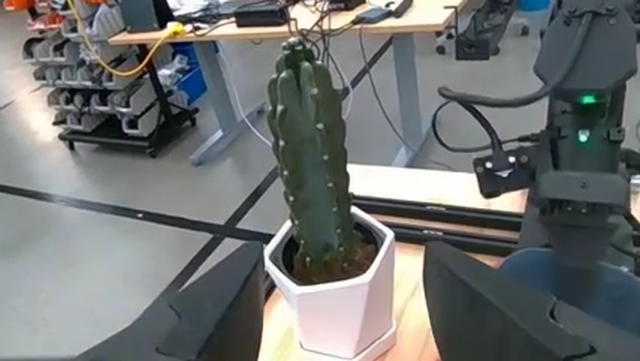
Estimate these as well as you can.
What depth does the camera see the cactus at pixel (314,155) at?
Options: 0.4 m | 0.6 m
0.4 m
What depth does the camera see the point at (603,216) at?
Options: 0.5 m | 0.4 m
0.4 m
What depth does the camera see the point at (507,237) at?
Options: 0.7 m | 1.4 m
0.7 m
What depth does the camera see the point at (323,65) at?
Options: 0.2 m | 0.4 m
0.4 m
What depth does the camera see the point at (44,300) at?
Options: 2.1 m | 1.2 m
2.1 m
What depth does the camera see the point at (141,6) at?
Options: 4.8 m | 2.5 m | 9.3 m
2.5 m
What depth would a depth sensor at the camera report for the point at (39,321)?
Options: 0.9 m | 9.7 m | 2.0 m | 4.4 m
2.0 m
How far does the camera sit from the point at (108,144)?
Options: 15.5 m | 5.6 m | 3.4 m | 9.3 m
3.4 m
